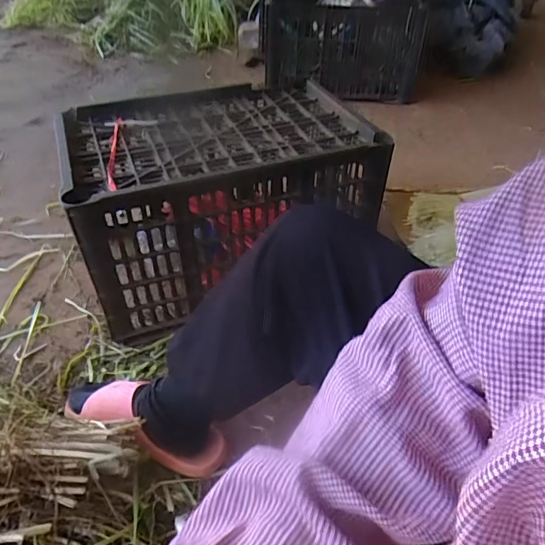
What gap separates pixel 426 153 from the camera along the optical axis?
132.9cm

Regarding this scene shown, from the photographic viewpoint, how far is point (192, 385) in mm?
527

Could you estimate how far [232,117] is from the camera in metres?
0.849

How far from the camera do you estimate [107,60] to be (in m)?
1.832

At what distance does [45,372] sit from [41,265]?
0.932ft

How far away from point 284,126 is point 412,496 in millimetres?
702

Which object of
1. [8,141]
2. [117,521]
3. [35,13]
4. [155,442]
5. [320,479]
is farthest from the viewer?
[35,13]

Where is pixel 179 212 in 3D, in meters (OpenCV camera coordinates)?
(-0.135, -0.087, 0.675)

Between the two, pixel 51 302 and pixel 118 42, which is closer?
pixel 51 302

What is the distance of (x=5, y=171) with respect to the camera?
125.2 centimetres

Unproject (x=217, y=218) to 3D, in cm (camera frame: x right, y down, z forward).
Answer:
(-8.2, -8.1, 70.1)

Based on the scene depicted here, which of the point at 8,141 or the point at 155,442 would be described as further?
the point at 8,141

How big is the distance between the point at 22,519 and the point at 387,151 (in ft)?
2.230

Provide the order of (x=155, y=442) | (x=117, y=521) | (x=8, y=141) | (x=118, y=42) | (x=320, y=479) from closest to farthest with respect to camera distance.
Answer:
(x=320, y=479) < (x=117, y=521) < (x=155, y=442) < (x=8, y=141) < (x=118, y=42)

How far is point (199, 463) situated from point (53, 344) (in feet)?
1.150

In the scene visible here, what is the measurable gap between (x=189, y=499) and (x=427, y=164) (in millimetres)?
1140

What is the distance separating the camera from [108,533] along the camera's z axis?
51.3cm

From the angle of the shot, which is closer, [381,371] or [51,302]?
[381,371]

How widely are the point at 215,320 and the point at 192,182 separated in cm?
24.3

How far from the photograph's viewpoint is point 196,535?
26.3 cm

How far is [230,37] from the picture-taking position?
196.4 cm

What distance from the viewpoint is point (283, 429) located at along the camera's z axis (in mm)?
663

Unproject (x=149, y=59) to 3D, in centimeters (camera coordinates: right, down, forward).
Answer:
(-53.4, -92.4, 202.5)
